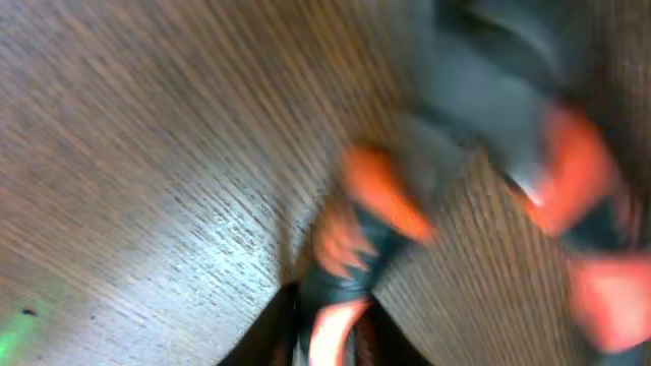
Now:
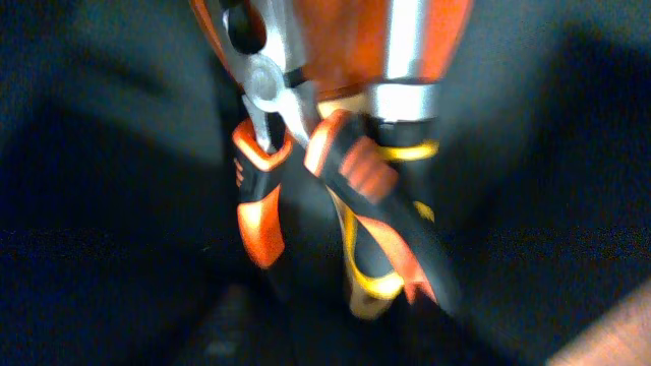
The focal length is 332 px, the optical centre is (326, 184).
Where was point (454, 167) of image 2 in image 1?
out of view
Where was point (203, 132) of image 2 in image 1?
out of view
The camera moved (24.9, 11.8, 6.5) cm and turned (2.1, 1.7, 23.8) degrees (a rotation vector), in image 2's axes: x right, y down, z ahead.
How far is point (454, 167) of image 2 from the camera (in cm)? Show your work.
Same point in image 1: out of view, so can't triangulate
Estimated depth ~ 17.5 cm
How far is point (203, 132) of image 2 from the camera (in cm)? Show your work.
Same point in image 1: out of view, so can't triangulate
Estimated depth ~ 13.1 cm
